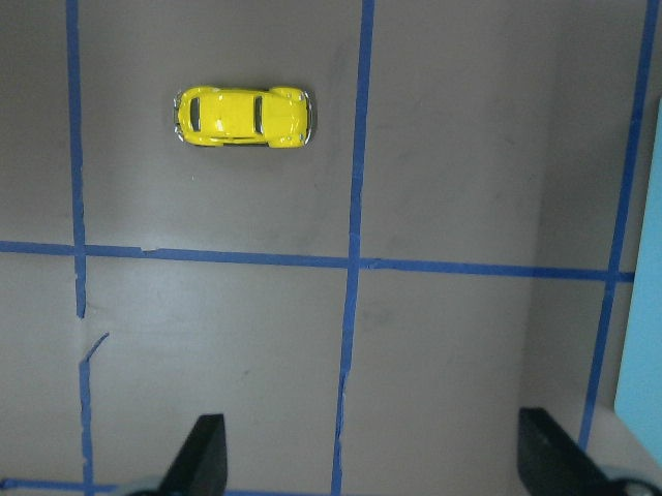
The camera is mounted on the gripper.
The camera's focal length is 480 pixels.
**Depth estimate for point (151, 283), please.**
17.2 inches.

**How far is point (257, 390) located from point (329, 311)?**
4.1 inches.

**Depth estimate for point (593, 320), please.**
17.6 inches.

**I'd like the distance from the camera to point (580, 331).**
17.7 inches.

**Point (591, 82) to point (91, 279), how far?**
18.6 inches.

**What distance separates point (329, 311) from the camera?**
17.5 inches.

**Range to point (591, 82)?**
16.0 inches.

